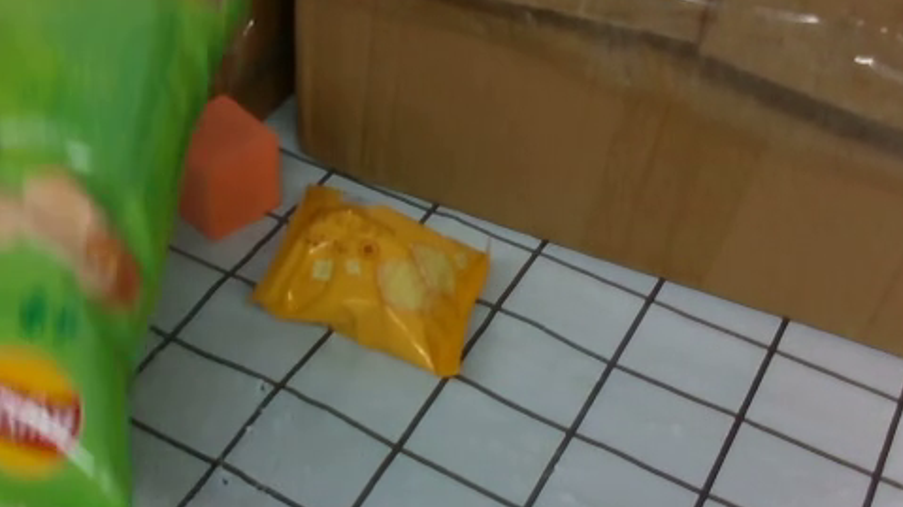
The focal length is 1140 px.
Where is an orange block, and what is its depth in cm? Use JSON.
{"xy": [230, 170], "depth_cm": 42.7}
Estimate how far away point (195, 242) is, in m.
0.443
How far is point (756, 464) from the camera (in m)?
0.389
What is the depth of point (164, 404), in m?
0.392
